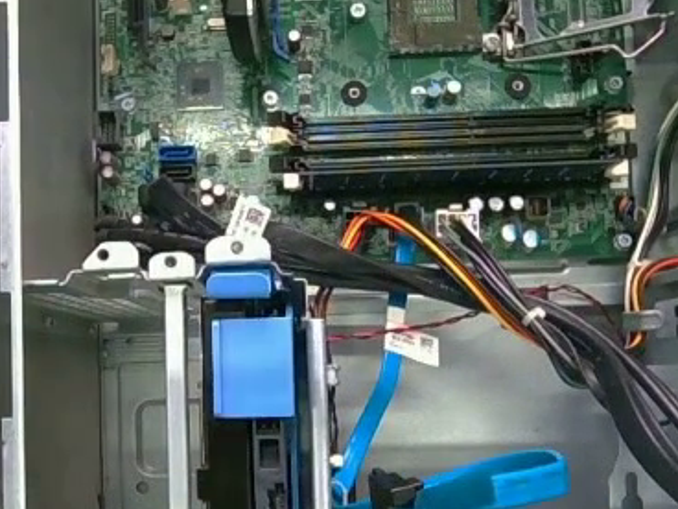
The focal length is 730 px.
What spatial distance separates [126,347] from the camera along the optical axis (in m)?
0.339

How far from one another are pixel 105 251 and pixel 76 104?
125 mm

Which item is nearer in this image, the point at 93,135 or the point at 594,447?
the point at 93,135

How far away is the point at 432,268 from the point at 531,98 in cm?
10.6

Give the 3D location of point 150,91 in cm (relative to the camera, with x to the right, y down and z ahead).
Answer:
(-8.8, -7.6, 34.4)

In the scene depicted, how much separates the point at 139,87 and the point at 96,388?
0.465 feet

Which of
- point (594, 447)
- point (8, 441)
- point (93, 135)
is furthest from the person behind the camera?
point (594, 447)

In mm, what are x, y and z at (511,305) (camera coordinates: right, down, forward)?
(64, 19, 279)

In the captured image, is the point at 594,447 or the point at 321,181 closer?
the point at 321,181

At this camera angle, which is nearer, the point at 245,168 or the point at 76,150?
the point at 76,150

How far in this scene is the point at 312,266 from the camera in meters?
0.275

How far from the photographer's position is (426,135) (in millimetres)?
338

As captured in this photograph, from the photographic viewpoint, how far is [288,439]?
0.194 metres

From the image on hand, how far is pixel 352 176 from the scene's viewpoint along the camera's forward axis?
1.049 ft

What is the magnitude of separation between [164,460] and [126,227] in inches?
4.51

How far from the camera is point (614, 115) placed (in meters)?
0.339

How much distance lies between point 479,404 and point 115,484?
17.7cm

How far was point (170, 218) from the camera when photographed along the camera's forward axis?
0.937 feet

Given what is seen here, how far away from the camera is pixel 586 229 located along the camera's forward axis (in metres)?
0.344

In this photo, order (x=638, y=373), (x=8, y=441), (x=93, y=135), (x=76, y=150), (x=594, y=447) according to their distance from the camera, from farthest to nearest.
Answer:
(x=594, y=447)
(x=93, y=135)
(x=76, y=150)
(x=638, y=373)
(x=8, y=441)

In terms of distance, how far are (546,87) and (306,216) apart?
12.4 cm

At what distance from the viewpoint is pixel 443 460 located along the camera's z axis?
1.124ft

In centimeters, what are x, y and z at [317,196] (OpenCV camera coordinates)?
(-1.0, -2.6, 33.8)
